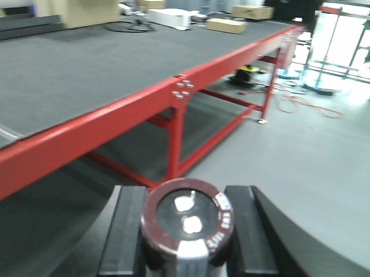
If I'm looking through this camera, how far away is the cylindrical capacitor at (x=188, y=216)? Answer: Approximately 10 centimeters.
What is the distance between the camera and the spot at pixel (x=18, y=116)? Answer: Approximately 74 centimeters.
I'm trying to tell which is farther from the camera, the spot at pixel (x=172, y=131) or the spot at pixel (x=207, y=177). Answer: The spot at pixel (x=207, y=177).
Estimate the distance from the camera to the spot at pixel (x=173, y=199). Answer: Approximately 10 centimeters.
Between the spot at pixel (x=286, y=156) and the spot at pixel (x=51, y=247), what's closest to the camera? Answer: The spot at pixel (x=51, y=247).
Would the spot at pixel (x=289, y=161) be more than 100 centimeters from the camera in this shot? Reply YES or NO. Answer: YES.
